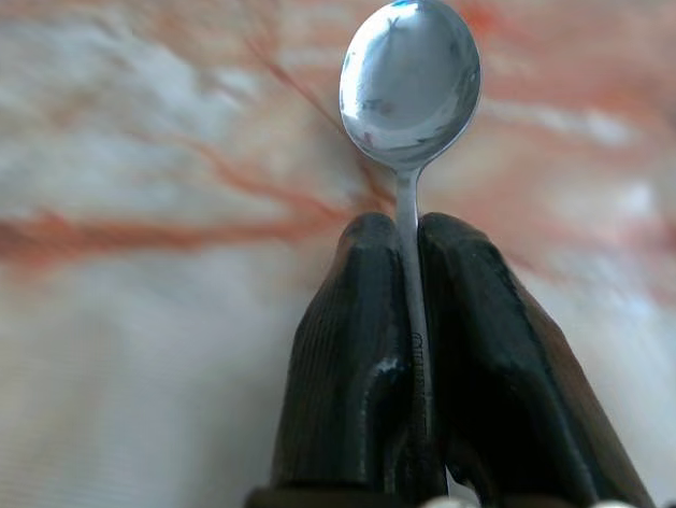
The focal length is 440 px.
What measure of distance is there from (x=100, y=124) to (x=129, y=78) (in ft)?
0.106

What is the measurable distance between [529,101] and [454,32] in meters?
0.054

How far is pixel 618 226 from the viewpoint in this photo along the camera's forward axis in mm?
121

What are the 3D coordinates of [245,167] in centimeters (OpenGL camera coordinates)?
(-3.1, 2.9, -14.5)

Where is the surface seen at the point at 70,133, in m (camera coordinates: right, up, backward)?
(-0.096, 0.043, -0.154)

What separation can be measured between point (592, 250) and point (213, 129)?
0.127m

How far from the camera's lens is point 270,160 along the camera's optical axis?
145mm

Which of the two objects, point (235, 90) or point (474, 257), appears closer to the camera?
point (474, 257)

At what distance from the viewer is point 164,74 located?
0.176 meters

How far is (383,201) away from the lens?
131 mm

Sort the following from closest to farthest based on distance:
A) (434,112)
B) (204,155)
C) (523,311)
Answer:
(523,311) < (434,112) < (204,155)

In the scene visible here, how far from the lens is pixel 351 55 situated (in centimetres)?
13.3

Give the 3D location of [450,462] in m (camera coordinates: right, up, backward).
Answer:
(0.016, -0.030, -0.063)

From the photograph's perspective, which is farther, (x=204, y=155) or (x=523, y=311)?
(x=204, y=155)

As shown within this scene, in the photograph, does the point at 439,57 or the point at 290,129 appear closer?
the point at 439,57

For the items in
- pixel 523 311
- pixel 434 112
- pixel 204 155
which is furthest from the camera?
pixel 204 155

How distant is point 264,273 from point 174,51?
5.04 inches

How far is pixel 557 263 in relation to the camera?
116mm

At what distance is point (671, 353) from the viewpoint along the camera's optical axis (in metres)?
0.100

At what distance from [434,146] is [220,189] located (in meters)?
0.069

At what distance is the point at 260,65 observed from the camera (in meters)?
0.175

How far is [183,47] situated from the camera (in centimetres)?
19.1

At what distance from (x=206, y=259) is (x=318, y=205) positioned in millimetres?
37
